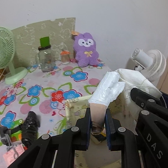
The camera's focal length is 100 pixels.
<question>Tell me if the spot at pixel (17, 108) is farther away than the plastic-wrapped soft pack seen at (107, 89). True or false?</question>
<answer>True</answer>
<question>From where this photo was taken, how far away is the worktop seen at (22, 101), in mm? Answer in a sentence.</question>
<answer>Looking through the camera, the worktop seen at (22, 101) is about 330 millimeters away.</answer>
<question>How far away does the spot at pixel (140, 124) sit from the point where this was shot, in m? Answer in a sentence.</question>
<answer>The distance from the camera to the spot at pixel (140, 124) is 0.06 meters.</answer>
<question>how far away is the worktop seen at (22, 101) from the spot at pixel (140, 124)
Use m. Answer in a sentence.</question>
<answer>The distance separating the spot at pixel (140, 124) and the worktop seen at (22, 101) is roughly 0.40 meters.</answer>
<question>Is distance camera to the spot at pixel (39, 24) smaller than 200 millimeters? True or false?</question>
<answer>False</answer>
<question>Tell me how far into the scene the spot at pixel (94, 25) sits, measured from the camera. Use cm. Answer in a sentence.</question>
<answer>The spot at pixel (94, 25) appears at a camera distance of 54 centimeters.</answer>
